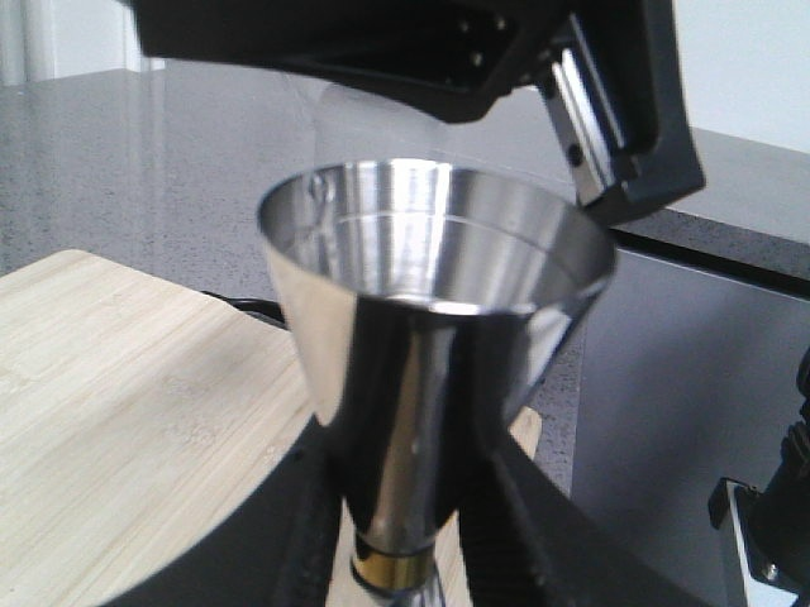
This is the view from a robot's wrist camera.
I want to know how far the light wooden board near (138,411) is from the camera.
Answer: Around 256 mm.
